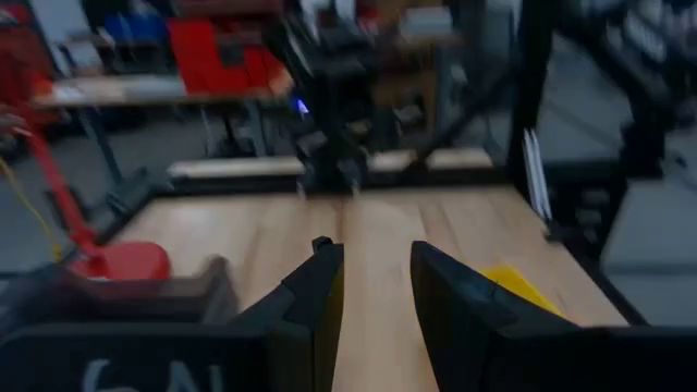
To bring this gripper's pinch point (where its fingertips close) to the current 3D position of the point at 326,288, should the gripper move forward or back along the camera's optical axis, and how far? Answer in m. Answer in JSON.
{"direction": "back", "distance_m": 0.036}

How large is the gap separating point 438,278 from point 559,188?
68.4cm

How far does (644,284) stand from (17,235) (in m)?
3.43

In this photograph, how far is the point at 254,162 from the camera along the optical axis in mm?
822

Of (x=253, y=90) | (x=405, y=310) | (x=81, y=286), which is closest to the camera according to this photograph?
(x=81, y=286)

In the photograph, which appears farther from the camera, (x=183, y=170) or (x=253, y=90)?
(x=253, y=90)

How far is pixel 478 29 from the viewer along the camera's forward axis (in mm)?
2355

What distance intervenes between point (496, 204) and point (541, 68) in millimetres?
242

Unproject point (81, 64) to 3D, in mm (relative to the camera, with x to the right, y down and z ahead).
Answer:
(-2638, -1315, 3408)

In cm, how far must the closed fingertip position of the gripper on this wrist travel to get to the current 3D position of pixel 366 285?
37.8

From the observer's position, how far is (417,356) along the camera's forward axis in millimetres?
380

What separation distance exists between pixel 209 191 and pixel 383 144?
0.41 meters

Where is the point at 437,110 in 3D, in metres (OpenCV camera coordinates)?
(0.571, -0.587, 2.331)

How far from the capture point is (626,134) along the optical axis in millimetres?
661

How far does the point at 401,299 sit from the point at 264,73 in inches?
70.64

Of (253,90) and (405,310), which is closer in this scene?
(405,310)

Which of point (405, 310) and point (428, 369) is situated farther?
point (405, 310)

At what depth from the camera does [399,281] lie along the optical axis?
18.93 inches

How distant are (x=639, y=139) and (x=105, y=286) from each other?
0.87 m

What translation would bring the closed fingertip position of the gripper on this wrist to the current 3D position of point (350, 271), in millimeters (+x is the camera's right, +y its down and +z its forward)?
(-11, 83, 390)

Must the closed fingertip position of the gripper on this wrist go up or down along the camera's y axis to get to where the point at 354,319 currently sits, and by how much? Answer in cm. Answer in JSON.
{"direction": "down", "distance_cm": 12.6}

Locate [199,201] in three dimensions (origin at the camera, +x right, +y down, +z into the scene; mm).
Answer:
(-299, 5, 697)

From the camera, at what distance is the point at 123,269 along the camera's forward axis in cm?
48.4

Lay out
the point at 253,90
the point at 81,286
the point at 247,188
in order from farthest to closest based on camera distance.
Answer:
the point at 253,90 > the point at 247,188 > the point at 81,286

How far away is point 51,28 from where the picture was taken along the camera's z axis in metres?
3.47

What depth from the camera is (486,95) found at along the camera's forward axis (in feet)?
2.03

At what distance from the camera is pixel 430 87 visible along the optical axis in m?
2.27
